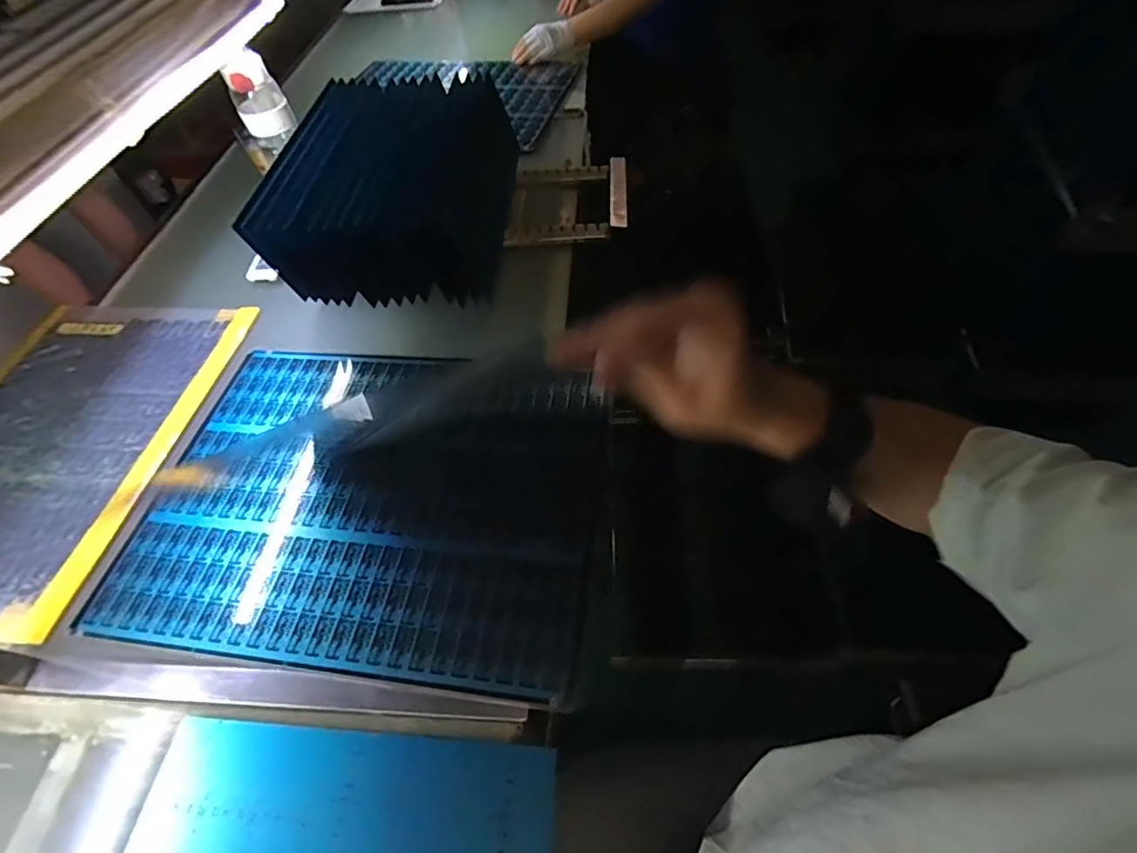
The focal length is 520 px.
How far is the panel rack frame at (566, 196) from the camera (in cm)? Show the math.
Opposite edges: (511, 213), (628, 195)
Real size ≈ 19.9 cm
Apparent size = sqrt((628 - 511)^2 + (213 - 195)^2) = 118 px
Distance from the camera = focal length * real size / apparent size = 520 * 19.9 / 118 = 87.7 cm
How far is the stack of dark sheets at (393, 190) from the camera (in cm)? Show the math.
Opposite edges: (232, 223), (507, 223)
Real size ≈ 43.1 cm
Apparent size = 507 - 232 = 275 px
Distance from the camera = focal length * real size / apparent size = 520 * 43.1 / 275 = 81.5 cm
